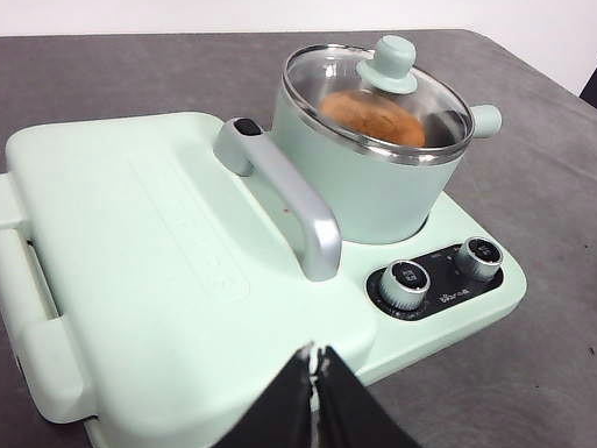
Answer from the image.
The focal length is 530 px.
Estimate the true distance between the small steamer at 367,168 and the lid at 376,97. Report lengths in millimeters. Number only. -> 80
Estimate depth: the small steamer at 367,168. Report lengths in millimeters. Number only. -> 371
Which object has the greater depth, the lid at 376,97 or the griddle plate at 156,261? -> lid
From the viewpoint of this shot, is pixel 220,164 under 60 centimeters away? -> Yes
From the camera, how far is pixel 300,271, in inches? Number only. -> 13.2
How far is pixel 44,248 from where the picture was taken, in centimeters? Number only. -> 31.3
